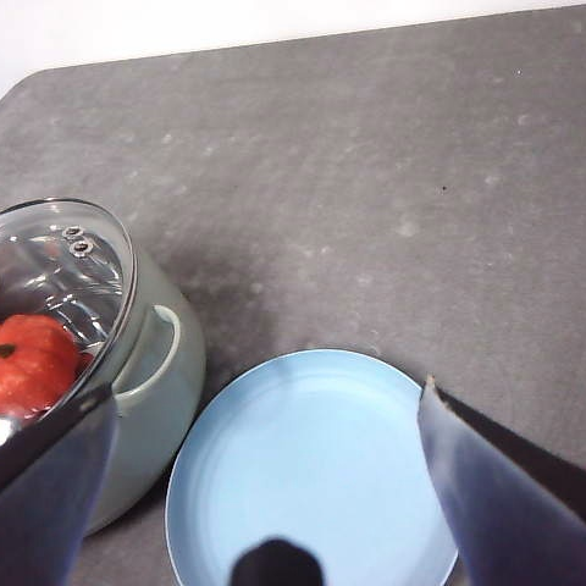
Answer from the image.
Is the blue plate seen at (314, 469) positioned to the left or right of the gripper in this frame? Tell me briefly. right
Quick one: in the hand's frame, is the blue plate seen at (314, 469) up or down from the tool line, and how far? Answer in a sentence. The gripper should go 0.183 m down.
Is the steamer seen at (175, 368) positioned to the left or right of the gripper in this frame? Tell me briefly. left
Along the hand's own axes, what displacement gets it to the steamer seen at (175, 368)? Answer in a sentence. Go 0.057 m left, 0.094 m down and 0.183 m forward.
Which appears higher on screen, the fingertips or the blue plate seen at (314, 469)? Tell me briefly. In the image, the fingertips appear higher than the blue plate seen at (314, 469).
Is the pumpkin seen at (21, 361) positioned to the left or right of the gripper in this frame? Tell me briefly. left
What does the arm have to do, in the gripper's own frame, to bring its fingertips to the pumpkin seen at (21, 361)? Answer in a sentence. In the tool frame, the offset from the fingertips to the pumpkin seen at (21, 361) is 0.175 m left, 0.116 m down and 0.233 m forward.
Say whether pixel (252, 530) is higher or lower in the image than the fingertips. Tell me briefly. Pixel (252, 530) is lower in the image.
